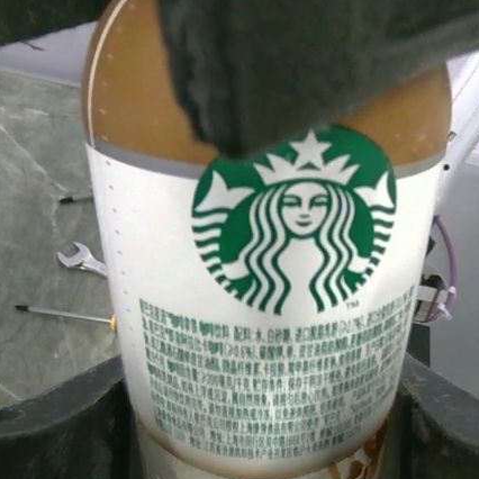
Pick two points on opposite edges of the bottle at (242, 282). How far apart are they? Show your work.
Actual span ≈ 5.1 cm
Edges: (105, 256), (410, 315)
Span in the image = √((410 - 105)² + (315 - 256)²) = 311 px
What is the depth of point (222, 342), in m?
0.070
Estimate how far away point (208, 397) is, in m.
0.075
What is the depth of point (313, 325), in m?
0.070
